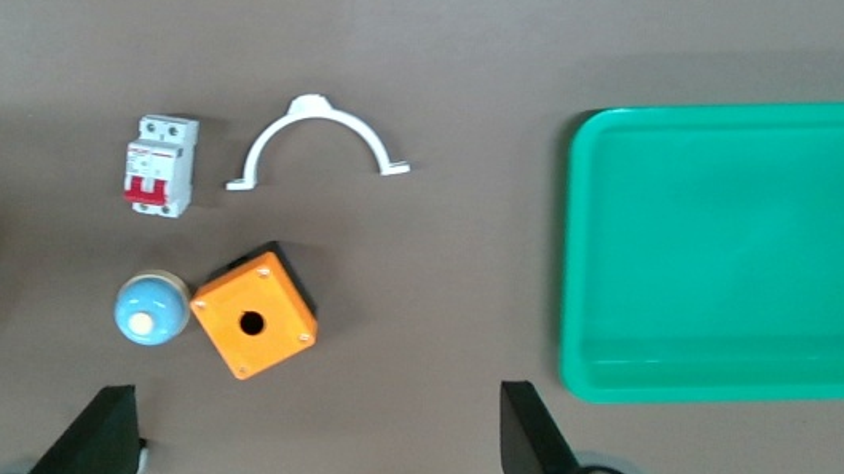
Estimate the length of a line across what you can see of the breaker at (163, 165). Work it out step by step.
True span ≈ 5.5 cm
Edge pixels: (126, 162), (192, 169)
Apparent span = √((192 - 126)² + (169 - 162)²) = 66 px
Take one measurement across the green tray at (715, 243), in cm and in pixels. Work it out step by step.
True span ≈ 26.3 cm
Edge pixels: (713, 106), (713, 399)
Apparent span = 399 - 106 = 293 px
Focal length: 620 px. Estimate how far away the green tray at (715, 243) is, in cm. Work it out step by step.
Depth = focal length · true span / apparent span = 620 · 26.3 / 293 = 55.7 cm
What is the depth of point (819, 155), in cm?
52.8
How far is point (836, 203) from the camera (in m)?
0.536
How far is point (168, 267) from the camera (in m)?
0.554
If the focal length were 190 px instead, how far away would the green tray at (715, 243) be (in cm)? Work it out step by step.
Depth = focal length · true span / apparent span = 190 · 26.3 / 293 = 17.1 cm
